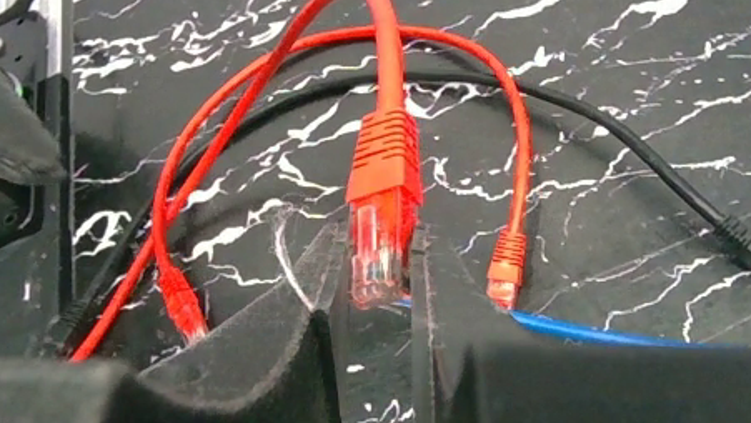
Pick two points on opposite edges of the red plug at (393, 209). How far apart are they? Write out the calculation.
Physical size: about 1.3 cm
Edges: (352, 209), (417, 209)
Size in pixels = 417 - 352 = 65 px
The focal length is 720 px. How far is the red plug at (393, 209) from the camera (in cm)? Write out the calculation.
Depth = focal length * physical size / size in pixels = 720 * 1.3 / 65 = 14.4 cm
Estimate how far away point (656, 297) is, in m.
0.30
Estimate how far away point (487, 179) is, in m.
0.35
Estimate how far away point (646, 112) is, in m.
0.35
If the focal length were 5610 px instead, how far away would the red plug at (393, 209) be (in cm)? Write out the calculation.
Depth = focal length * physical size / size in pixels = 5610 * 1.3 / 65 = 112.2 cm
